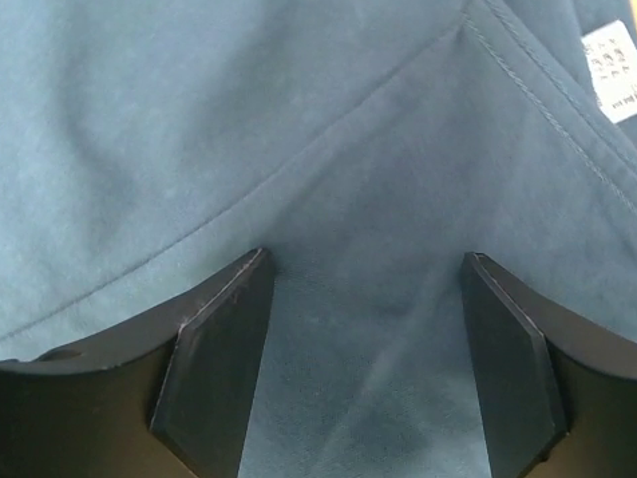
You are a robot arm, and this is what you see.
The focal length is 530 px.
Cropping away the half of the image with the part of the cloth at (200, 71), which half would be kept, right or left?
Right
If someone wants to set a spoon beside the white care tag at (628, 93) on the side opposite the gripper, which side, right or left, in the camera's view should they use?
Right
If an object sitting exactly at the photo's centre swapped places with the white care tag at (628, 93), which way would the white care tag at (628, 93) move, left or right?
Left
